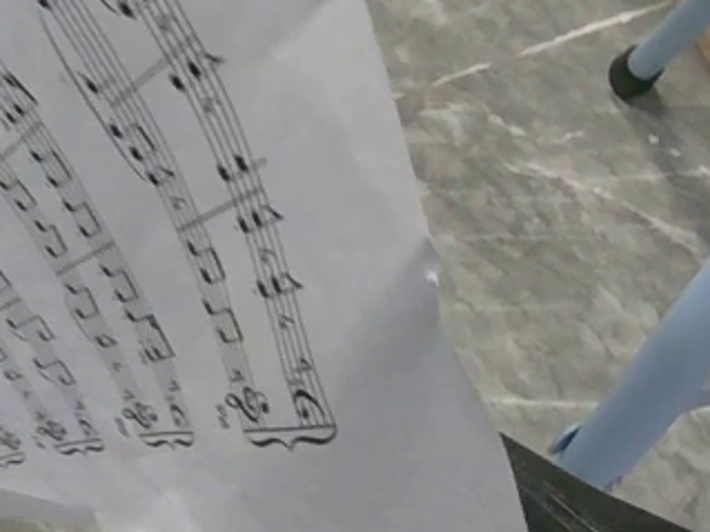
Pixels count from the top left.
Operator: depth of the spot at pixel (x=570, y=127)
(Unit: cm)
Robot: 44.7 centimetres
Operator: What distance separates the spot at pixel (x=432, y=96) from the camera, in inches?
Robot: 18.2 inches
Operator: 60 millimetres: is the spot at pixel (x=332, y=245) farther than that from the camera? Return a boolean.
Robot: True
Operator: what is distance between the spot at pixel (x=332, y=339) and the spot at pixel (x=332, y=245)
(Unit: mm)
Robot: 12 millimetres
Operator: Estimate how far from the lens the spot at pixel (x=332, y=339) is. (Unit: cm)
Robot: 11.2 centimetres
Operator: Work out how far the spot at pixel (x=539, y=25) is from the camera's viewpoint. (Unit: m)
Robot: 0.481 metres
